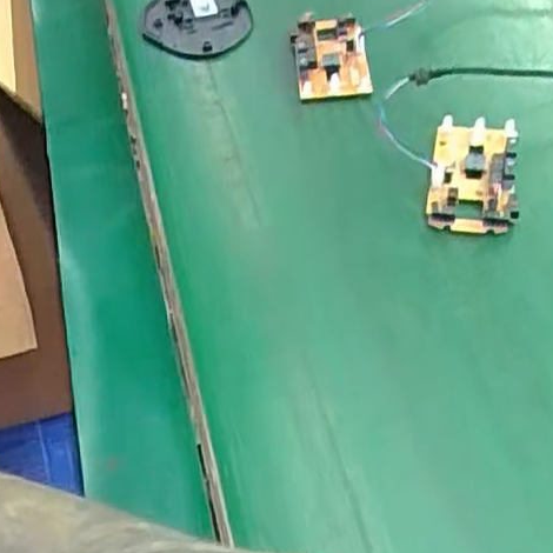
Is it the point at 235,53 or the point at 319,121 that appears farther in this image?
the point at 235,53

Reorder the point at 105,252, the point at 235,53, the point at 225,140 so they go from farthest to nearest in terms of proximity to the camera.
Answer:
the point at 235,53 > the point at 225,140 > the point at 105,252

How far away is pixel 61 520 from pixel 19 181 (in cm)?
36.5

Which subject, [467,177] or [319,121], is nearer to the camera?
[467,177]

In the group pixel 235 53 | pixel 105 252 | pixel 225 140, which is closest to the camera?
pixel 105 252

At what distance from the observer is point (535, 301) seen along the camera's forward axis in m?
0.40

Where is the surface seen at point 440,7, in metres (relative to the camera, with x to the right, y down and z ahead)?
(0.108, -0.176, 0.544)

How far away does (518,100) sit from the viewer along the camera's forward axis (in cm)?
48.6

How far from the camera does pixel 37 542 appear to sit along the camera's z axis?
24.1 cm

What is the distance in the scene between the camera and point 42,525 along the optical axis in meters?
0.25

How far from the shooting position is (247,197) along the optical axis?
1.528ft

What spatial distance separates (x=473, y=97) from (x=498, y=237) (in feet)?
0.32

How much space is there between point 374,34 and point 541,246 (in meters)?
0.19

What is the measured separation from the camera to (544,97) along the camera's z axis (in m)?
0.49

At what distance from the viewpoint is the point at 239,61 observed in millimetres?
540

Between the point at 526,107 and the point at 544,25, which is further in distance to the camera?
the point at 544,25

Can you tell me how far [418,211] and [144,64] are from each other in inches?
9.24

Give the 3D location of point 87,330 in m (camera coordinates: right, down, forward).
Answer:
(-0.101, 0.029, 0.424)

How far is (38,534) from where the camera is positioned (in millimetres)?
245

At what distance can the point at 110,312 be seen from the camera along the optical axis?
42.5cm

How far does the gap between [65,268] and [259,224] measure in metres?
0.11

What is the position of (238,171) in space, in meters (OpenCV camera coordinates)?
(-0.022, -0.061, 0.471)

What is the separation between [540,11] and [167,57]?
10.42 inches
